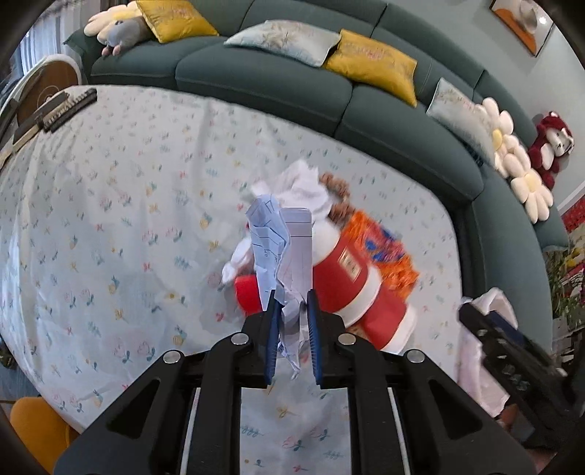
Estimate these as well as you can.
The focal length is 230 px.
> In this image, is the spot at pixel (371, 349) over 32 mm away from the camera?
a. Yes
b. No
a
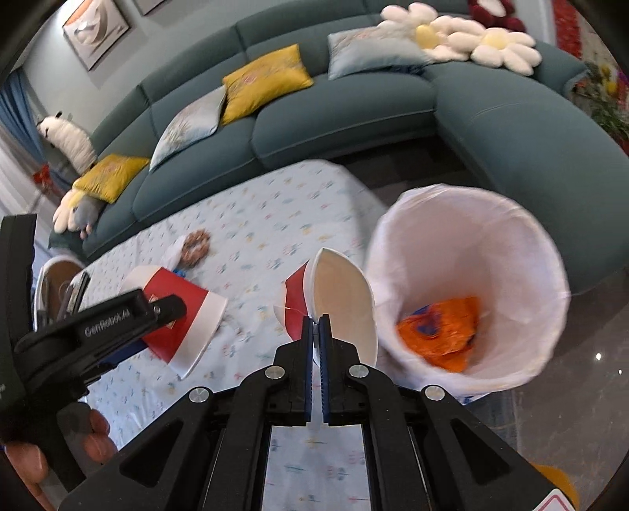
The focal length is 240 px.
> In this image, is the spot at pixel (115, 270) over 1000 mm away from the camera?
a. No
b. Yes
a
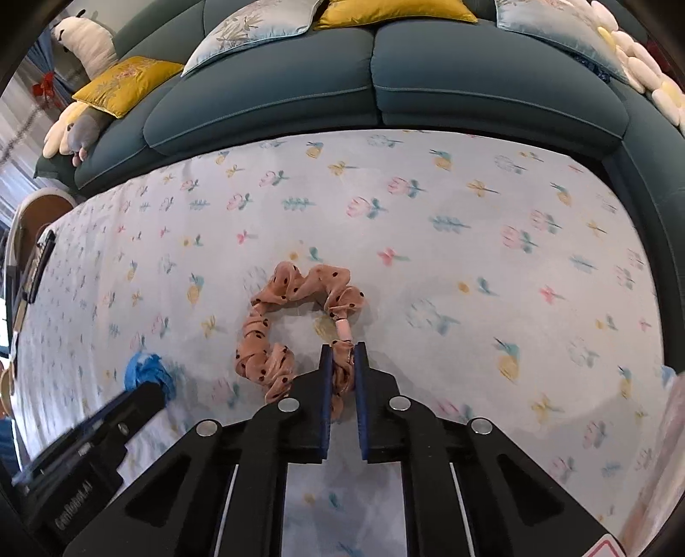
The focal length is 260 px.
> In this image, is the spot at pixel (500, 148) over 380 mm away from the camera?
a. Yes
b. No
b
